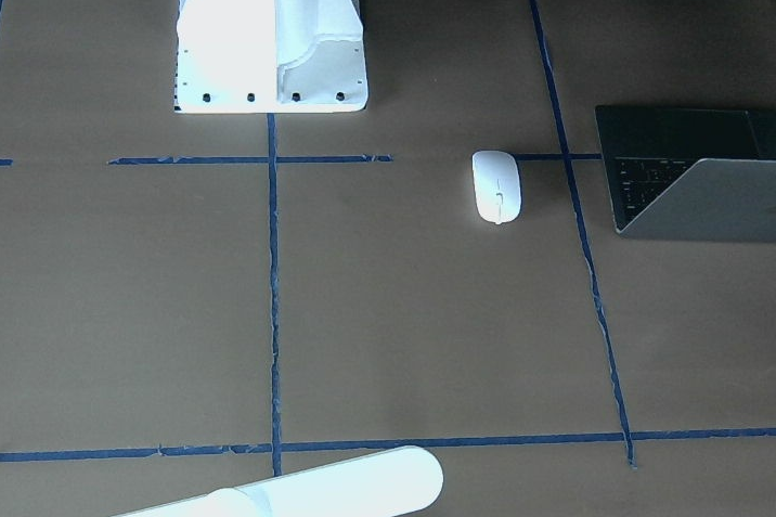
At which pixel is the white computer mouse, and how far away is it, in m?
(495, 173), 0.975 m
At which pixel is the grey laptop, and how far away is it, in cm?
(694, 175), 78.9 cm
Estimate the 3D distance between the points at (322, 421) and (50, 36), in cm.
69.4
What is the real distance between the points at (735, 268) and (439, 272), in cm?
38.6
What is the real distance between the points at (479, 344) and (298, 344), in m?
0.218
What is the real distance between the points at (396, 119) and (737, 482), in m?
0.627
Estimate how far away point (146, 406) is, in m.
0.847
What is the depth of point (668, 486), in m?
0.840
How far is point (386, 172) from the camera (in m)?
1.000
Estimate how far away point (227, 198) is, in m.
0.968
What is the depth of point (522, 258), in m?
0.957
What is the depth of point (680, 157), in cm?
101.7
